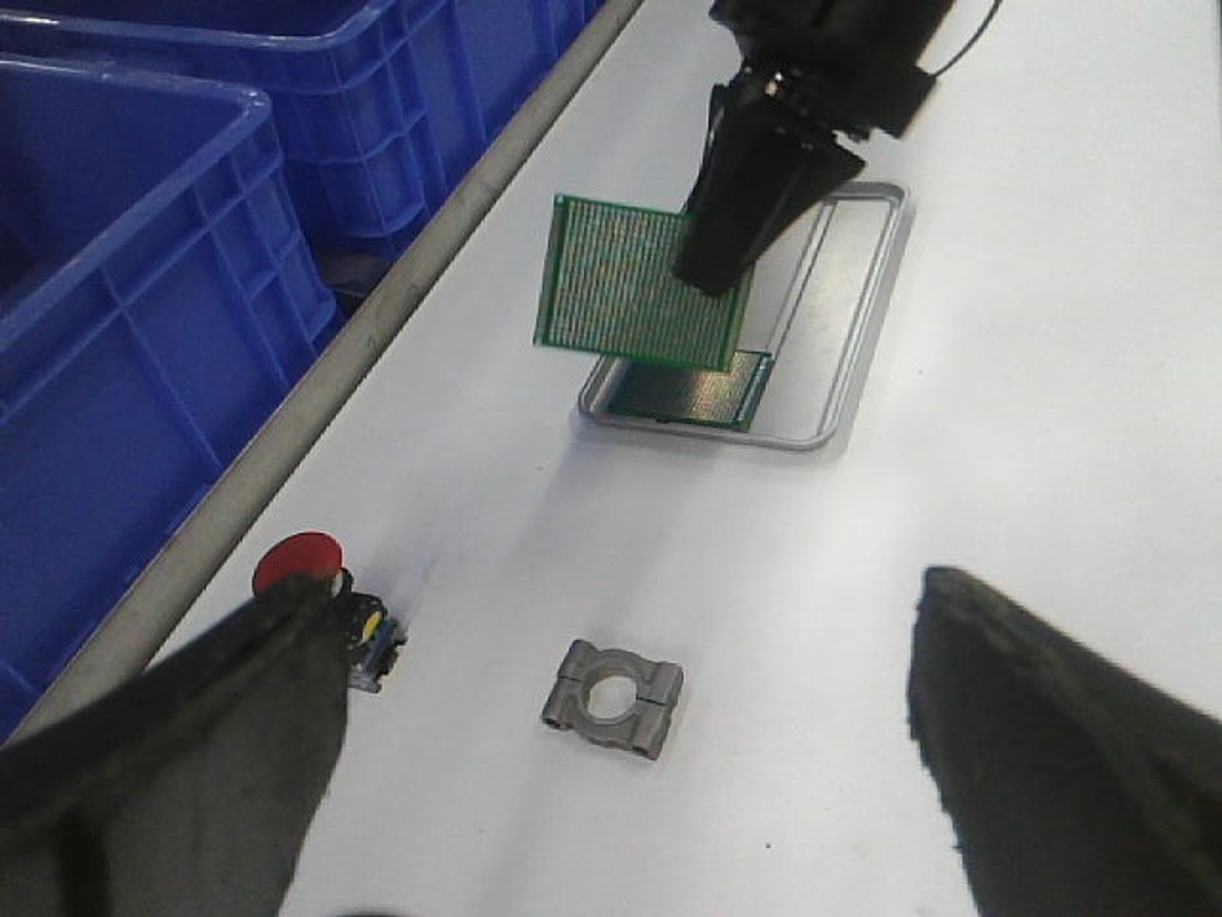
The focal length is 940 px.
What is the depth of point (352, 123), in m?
0.53
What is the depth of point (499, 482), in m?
0.49
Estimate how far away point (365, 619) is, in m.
0.40
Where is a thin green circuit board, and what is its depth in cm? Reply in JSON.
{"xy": [613, 300], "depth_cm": 35.9}
